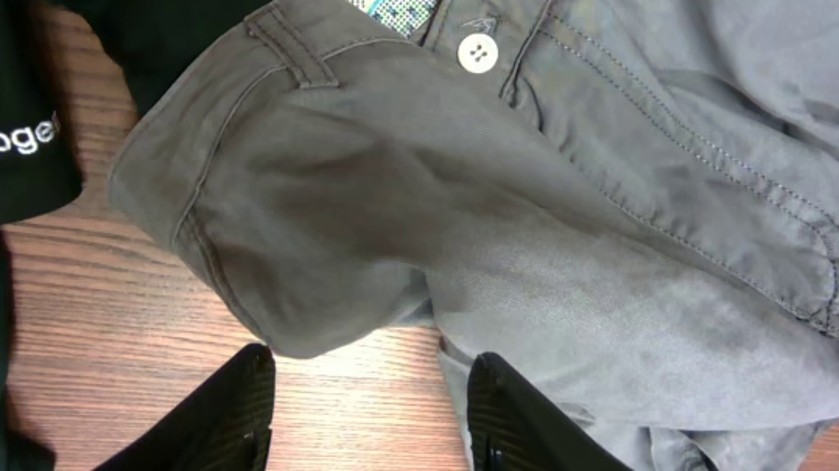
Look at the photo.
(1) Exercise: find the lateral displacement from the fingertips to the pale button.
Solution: right by 41 mm
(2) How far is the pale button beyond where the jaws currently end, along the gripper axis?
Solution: about 136 mm
